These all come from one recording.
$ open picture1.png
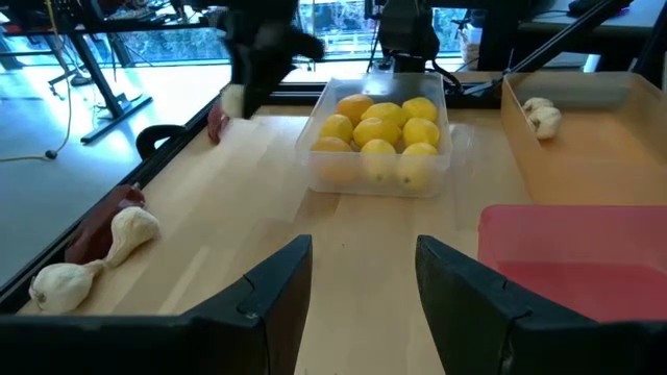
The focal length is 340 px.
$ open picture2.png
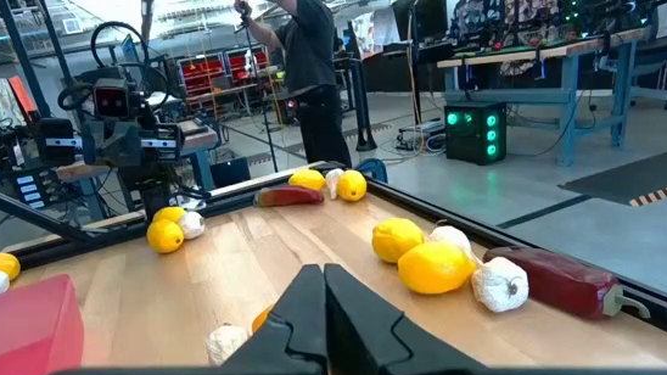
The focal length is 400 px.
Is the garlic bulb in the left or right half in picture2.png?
right
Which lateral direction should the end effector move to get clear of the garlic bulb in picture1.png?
right
